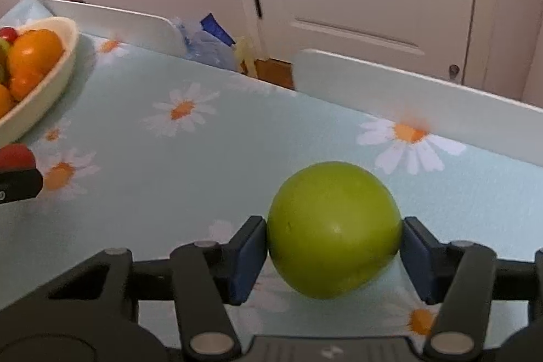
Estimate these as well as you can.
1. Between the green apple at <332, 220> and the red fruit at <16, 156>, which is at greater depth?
red fruit
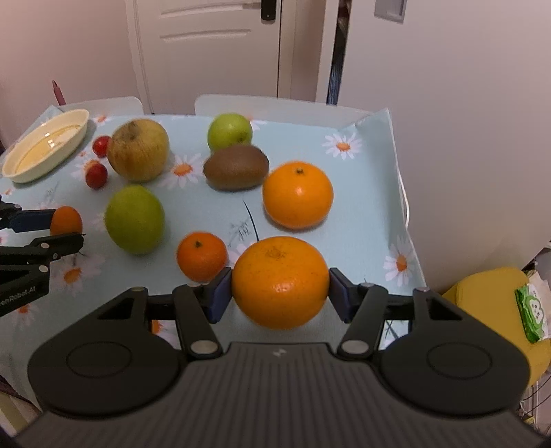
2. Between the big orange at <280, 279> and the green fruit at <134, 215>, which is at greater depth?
green fruit
